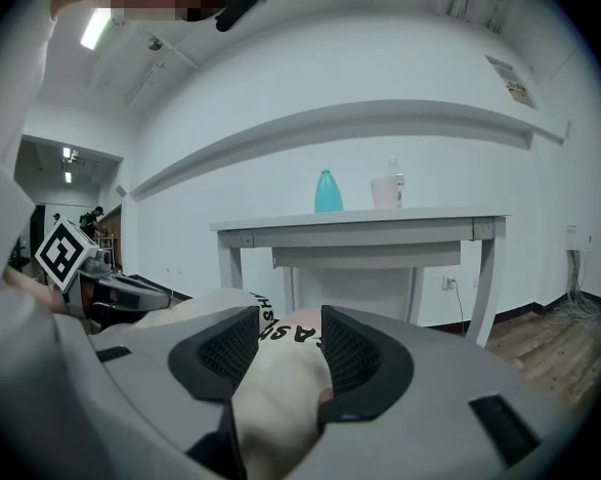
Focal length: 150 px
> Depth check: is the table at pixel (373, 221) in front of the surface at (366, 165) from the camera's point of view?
yes
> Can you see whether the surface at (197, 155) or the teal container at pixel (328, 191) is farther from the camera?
Looks like the surface at (197, 155).
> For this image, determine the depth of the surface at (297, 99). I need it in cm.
81.9cm or so.
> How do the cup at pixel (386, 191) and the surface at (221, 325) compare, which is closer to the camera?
The surface at (221, 325) is closer.
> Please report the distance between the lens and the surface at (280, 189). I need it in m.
Roughly 1.053m.
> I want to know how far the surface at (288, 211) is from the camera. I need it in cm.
That's 104.1cm.
